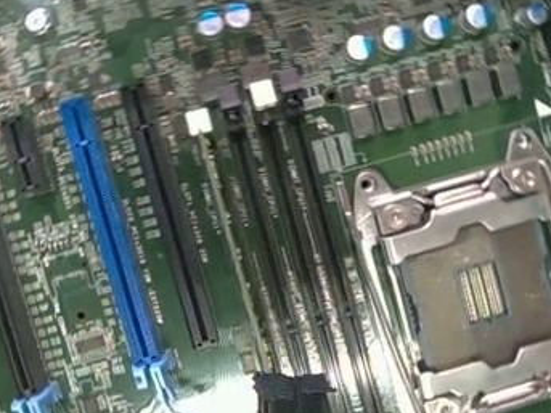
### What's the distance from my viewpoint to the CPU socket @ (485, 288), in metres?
0.221 m

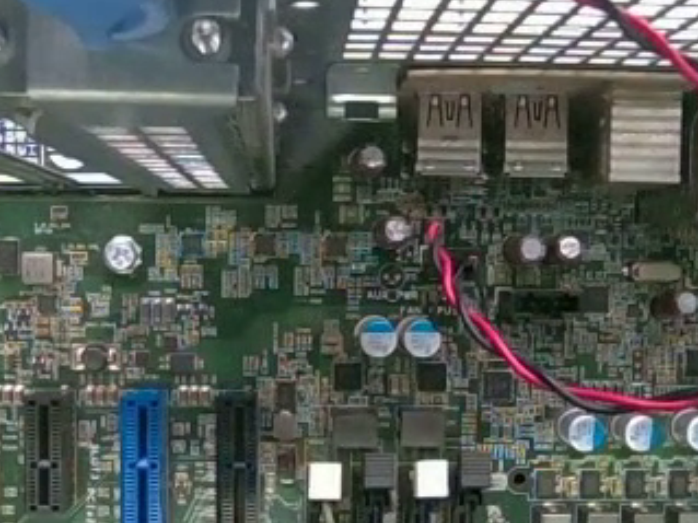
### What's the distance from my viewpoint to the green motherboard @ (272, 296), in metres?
0.191 m

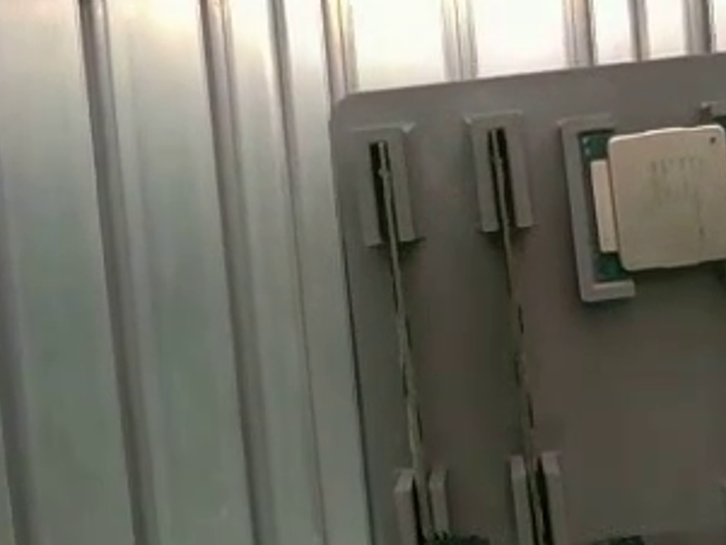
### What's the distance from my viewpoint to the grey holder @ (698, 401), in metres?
0.301 m

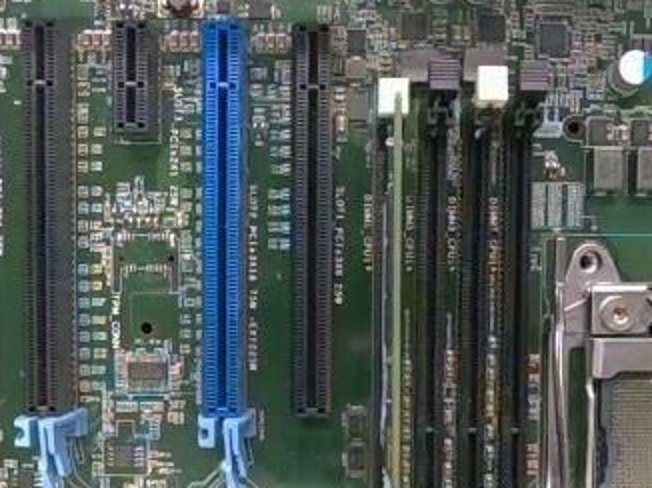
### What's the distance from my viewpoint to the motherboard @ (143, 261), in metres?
0.193 m

